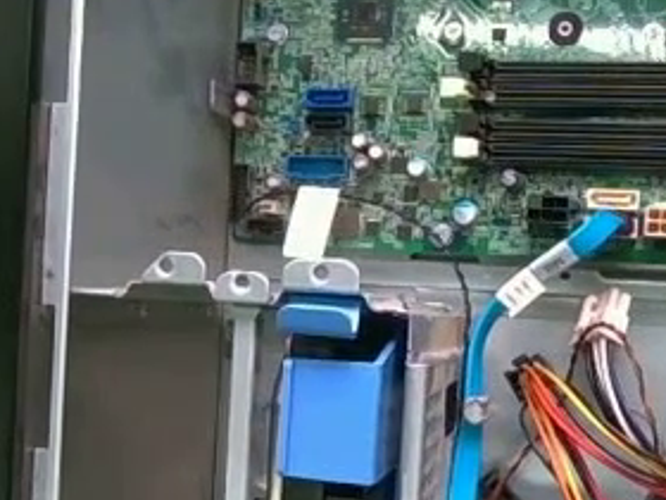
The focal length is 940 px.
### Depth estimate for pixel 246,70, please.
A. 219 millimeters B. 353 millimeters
B

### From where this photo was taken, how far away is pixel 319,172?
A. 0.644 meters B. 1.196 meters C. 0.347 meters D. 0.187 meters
C

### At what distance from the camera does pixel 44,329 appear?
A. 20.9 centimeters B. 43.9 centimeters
A

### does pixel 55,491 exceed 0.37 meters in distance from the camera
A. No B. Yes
A

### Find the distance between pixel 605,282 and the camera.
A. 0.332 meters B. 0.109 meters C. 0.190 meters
A

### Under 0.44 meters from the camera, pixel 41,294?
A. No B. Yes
B

